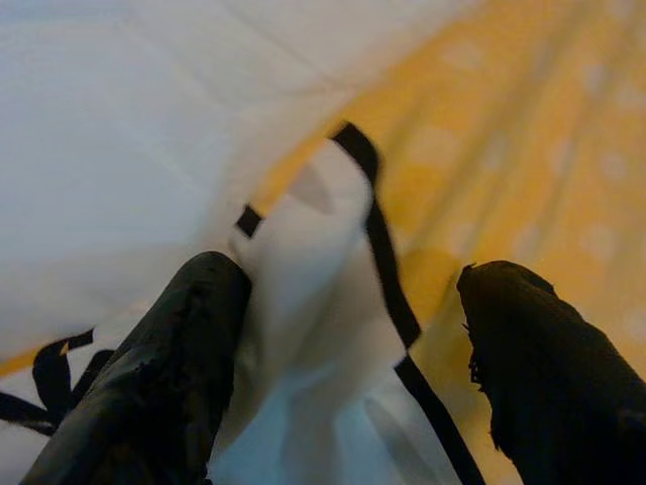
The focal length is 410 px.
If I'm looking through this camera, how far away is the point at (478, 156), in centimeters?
Its depth is about 11 centimeters.
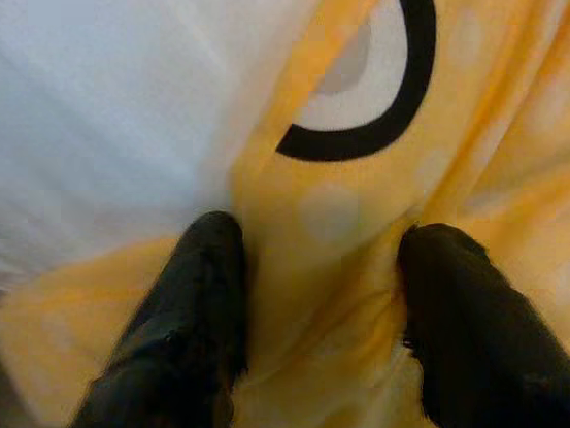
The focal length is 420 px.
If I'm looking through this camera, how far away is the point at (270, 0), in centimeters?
Its depth is about 8 centimeters.
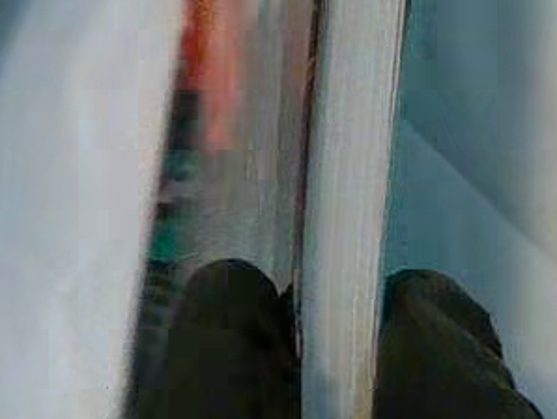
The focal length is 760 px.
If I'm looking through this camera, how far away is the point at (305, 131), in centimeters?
Its depth is about 8 centimeters.
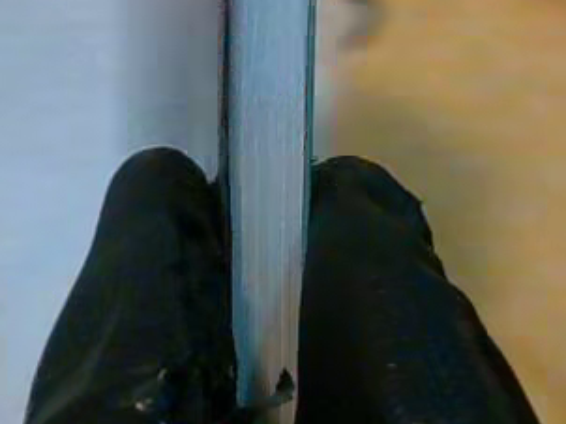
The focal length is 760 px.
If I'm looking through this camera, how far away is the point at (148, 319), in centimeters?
Its depth is about 6 centimeters.
